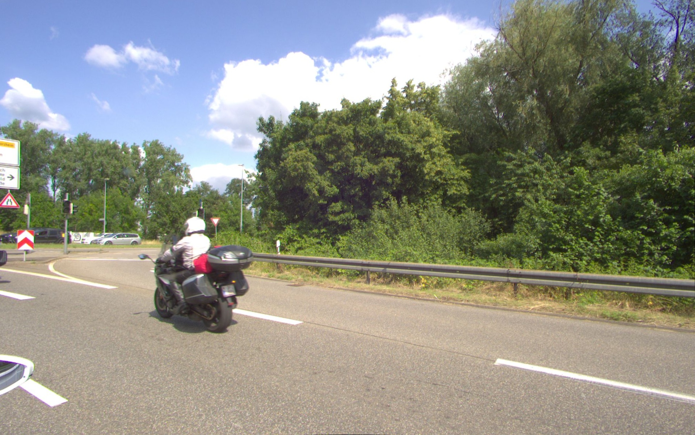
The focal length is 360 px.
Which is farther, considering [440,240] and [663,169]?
[440,240]

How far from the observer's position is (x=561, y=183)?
17.5 metres

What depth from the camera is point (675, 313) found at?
7037mm

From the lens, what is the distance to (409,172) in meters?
24.5

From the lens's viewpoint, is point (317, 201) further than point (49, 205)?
No

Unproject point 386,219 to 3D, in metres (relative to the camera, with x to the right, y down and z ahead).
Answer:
(1.97, -0.24, 18.27)

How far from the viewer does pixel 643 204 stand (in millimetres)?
9711

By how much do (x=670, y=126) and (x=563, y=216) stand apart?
6635mm

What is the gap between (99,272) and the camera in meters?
12.0

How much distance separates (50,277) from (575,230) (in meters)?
15.6

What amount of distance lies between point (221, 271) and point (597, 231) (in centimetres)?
1055

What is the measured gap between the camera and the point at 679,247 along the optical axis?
31.1 ft

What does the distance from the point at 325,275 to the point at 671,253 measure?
31.8ft

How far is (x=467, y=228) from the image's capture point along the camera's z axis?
19.2 m

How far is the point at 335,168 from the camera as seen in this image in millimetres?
24770

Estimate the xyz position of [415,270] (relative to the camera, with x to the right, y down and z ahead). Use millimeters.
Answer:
(1800, 1171, 9422)

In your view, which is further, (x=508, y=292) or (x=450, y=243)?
(x=450, y=243)

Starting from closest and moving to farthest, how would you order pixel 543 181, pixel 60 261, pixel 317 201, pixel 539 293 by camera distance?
pixel 539 293 < pixel 60 261 < pixel 543 181 < pixel 317 201

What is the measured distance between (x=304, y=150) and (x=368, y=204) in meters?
5.94

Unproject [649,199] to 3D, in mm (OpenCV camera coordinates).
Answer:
(9445, -736, 11132)

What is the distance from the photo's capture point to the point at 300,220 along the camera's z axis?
25.0 meters

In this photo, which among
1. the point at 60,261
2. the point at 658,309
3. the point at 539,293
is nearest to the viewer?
the point at 658,309

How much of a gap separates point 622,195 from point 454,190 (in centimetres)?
1235
